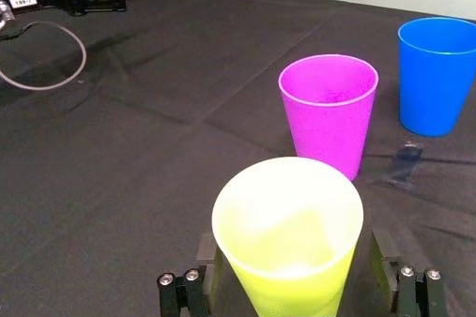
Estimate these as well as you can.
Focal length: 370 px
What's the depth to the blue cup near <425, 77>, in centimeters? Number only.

27.0

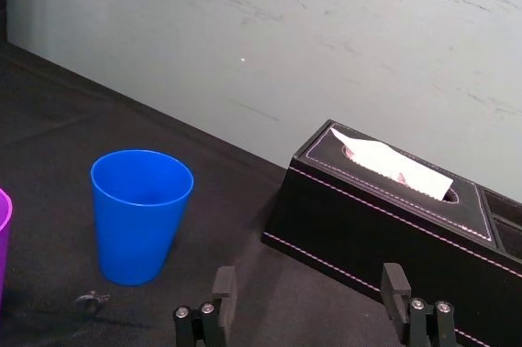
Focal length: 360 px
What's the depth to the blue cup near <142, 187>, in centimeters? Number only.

27.2

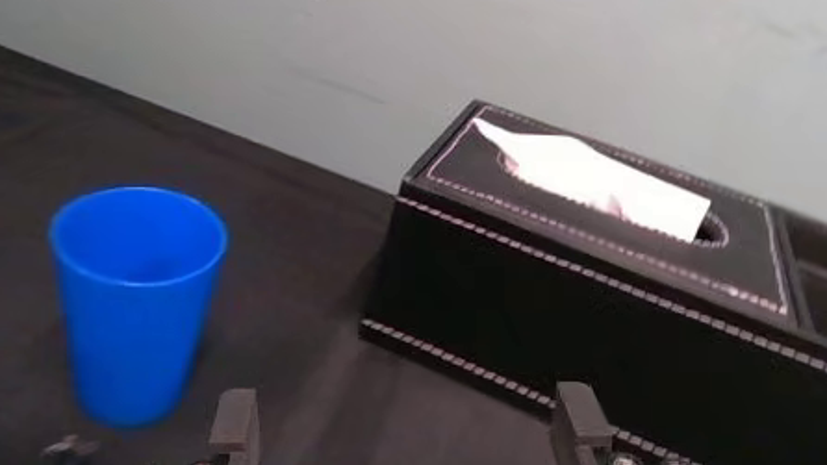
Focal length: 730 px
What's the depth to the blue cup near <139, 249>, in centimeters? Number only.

31.2

